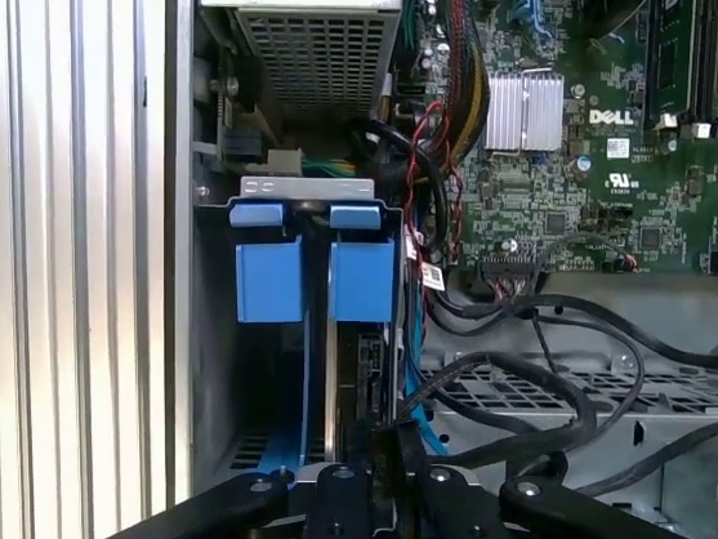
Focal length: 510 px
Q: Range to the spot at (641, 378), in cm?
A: 26.7 centimeters, roughly.
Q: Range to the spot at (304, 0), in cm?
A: 15.8 centimeters, roughly.
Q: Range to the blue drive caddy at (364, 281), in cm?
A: 17.1 centimeters, roughly.
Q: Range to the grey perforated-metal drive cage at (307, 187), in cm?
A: 17.0 centimeters, roughly.
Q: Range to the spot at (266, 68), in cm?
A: 20.7 centimeters, roughly.
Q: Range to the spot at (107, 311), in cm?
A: 31.8 centimeters, roughly.
